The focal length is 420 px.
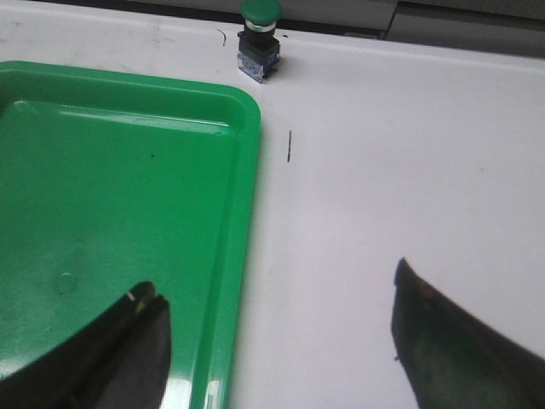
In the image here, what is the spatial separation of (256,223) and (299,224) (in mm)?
37

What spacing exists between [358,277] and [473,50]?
33.6 centimetres

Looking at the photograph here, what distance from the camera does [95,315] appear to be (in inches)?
12.02

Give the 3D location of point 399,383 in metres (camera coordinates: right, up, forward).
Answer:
(0.092, -0.134, 0.301)

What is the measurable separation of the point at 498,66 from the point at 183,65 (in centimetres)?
35.6

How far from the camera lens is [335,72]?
45.9 centimetres

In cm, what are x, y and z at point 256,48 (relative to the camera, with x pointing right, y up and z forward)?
(-1.3, 14.2, 41.1)

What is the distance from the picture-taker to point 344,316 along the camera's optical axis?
0.322 m

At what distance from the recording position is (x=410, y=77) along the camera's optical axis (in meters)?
0.465

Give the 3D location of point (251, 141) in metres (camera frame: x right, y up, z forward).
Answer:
(-0.016, 0.046, 0.369)

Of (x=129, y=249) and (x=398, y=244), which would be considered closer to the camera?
(x=129, y=249)

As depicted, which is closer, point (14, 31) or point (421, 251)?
point (421, 251)

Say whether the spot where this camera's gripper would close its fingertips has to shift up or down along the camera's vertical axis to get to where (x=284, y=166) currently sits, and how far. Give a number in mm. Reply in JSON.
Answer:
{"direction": "up", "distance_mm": 58}

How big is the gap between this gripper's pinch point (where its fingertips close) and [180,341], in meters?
0.209

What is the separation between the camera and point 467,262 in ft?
1.161

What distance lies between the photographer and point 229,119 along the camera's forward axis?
400 millimetres

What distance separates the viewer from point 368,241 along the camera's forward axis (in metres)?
0.357

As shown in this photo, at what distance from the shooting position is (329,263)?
13.50 inches

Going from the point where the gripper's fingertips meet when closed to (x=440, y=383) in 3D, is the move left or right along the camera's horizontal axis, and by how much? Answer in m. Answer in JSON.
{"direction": "right", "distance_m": 0.032}

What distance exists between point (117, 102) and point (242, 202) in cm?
16.4

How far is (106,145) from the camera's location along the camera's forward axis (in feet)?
1.253

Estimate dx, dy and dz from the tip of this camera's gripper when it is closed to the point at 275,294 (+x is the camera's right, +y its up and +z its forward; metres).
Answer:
(0.001, -0.045, 0.209)

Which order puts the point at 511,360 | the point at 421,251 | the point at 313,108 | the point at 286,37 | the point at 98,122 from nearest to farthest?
the point at 511,360
the point at 421,251
the point at 98,122
the point at 313,108
the point at 286,37

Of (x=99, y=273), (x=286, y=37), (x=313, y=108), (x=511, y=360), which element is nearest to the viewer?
(x=511, y=360)

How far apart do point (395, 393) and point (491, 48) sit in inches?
16.15

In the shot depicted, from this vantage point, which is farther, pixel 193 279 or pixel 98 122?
pixel 98 122

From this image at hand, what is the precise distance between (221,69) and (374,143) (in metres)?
0.178
